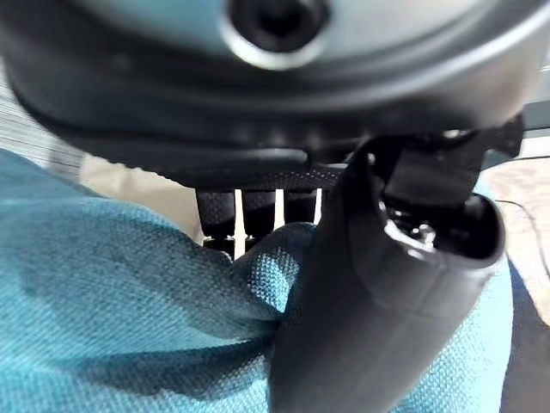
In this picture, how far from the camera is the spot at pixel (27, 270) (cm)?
7.3
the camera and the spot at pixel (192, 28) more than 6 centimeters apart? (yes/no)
No.
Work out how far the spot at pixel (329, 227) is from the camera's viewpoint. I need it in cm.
7.2
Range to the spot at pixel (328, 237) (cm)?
7.2
